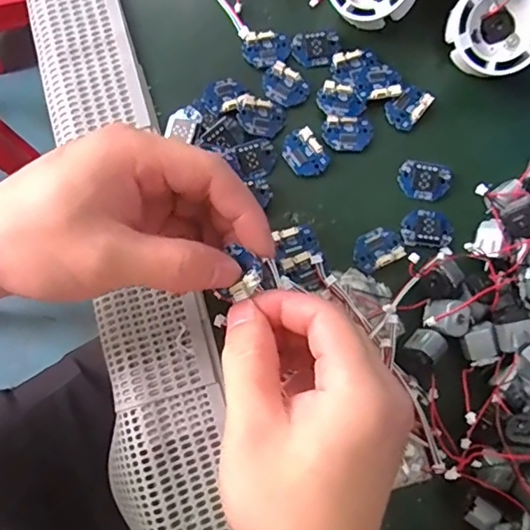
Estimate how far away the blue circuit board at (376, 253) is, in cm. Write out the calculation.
Endpoints: (353, 261), (400, 236)
Actual size ≈ 3.1 cm
Size in the image = sqrt((400 - 353)^2 + (261 - 236)^2) = 53 px
Focal length ≈ 540 px
Depth = focal length * actual size / size in the image = 540 * 3.1 / 53 = 31.6 cm
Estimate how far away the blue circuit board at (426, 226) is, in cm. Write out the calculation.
Endpoints: (400, 229), (452, 229)
Actual size ≈ 3.1 cm
Size in the image = 452 - 400 = 52 px
Depth = focal length * actual size / size in the image = 540 * 3.1 / 52 = 32.2 cm
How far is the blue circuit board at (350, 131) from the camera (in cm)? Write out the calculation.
Endpoints: (321, 133), (373, 133)
Actual size ≈ 3.2 cm
Size in the image = 373 - 321 = 52 px
Depth = focal length * actual size / size in the image = 540 * 3.2 / 52 = 33.2 cm
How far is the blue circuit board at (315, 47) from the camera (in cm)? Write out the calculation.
Endpoints: (291, 48), (340, 48)
Actual size ≈ 3.2 cm
Size in the image = 340 - 291 = 49 px
Depth = focal length * actual size / size in the image = 540 * 3.2 / 49 = 35.3 cm
